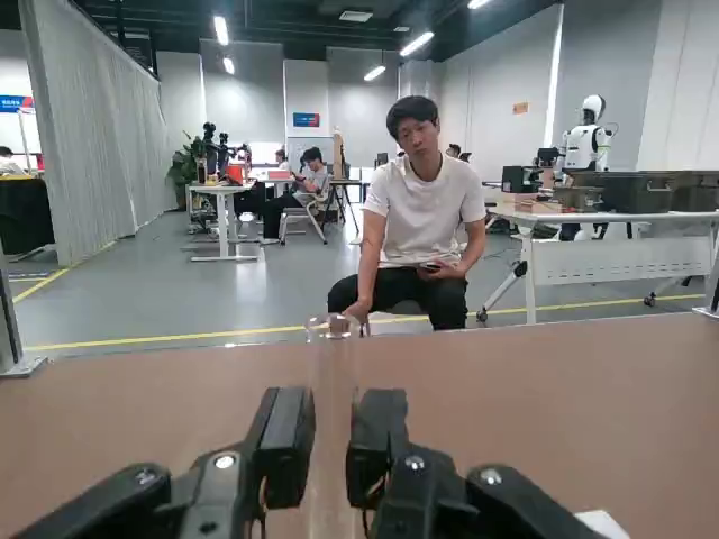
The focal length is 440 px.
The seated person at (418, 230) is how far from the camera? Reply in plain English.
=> The depth of the seated person at (418, 230) is 1.61 meters.
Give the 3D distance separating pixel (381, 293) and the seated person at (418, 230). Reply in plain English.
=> The estimated distance from the seated person at (418, 230) to pixel (381, 293) is 0.29 meters.
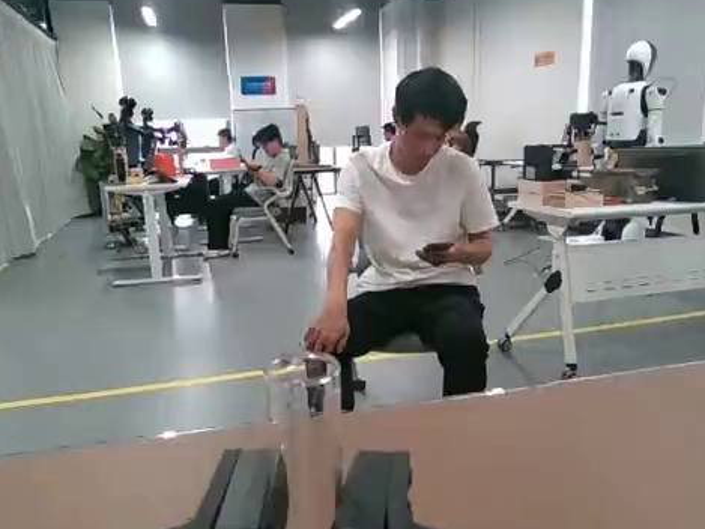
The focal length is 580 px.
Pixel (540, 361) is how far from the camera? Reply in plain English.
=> The depth of pixel (540, 361) is 2.69 meters.
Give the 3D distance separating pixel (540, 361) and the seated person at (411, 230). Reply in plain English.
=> The estimated distance from the seated person at (411, 230) to pixel (540, 361) is 1.37 meters.
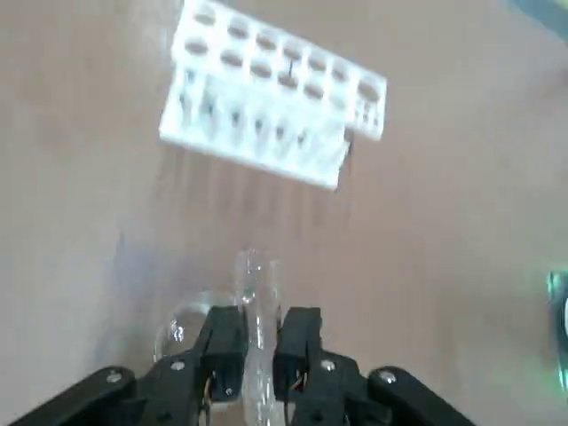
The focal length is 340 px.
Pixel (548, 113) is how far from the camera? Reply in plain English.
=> The depth of pixel (548, 113) is 0.69 meters.
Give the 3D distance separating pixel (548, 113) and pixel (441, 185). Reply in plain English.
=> The estimated distance from pixel (441, 185) to pixel (548, 113) is 0.38 meters.
